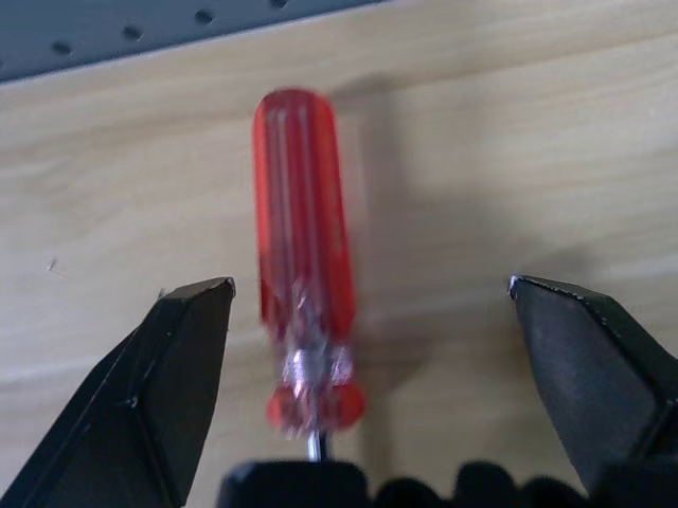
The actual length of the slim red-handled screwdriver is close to 8.7 centimetres.
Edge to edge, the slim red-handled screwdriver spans 2.3 centimetres.
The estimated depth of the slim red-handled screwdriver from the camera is 9.9 centimetres.
